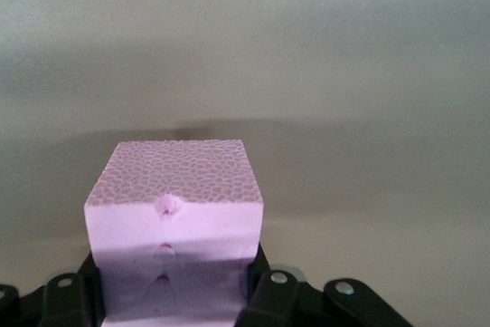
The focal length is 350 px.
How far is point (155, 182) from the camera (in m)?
0.128
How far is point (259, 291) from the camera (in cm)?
10.7
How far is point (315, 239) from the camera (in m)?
0.237
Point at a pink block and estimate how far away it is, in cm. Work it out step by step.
Pixel: (174, 208)
Edges: (89, 237), (260, 234)
Span in pixels = sqrt((260 - 89)**2 + (237 - 234)**2) = 171 px
True span ~ 5.7 cm
Depth = focal length * true span / span in pixels = 350 * 5.7 / 171 = 11.7 cm
